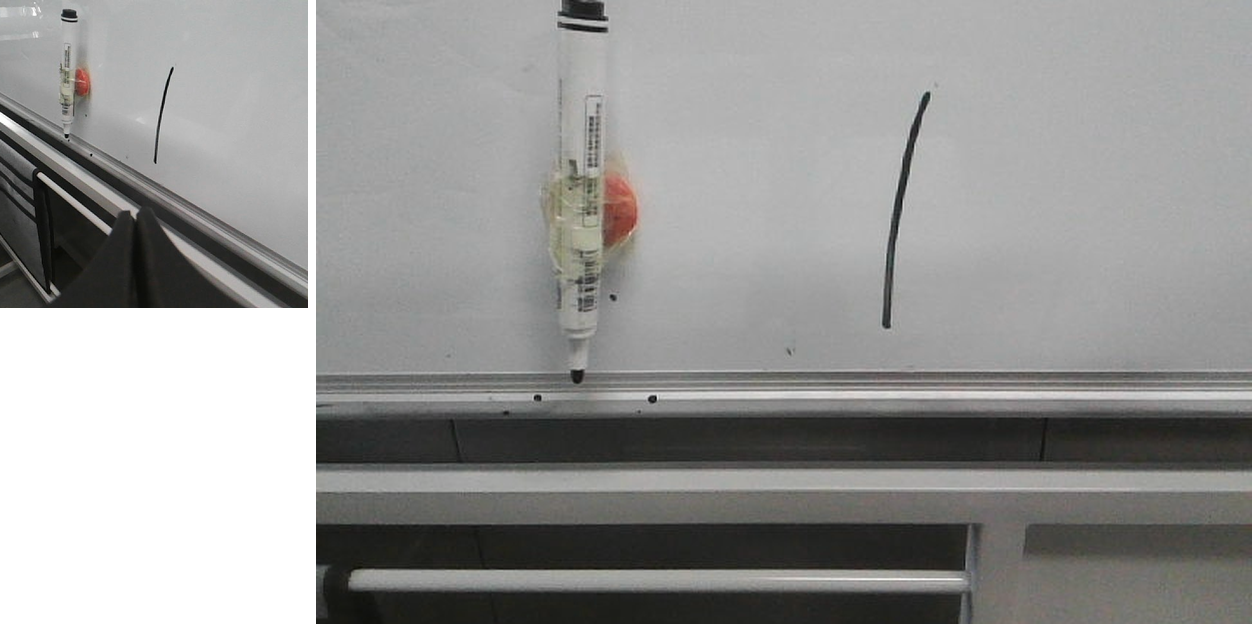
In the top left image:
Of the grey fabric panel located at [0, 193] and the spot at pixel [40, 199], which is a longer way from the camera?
the grey fabric panel located at [0, 193]
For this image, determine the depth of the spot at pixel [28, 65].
41.3 cm
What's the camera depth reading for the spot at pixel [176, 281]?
7.0 cm
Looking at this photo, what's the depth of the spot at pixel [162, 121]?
26.9 cm
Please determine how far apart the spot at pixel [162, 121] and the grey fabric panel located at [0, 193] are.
53.4 cm
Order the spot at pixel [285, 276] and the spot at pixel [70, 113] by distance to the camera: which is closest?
the spot at pixel [285, 276]
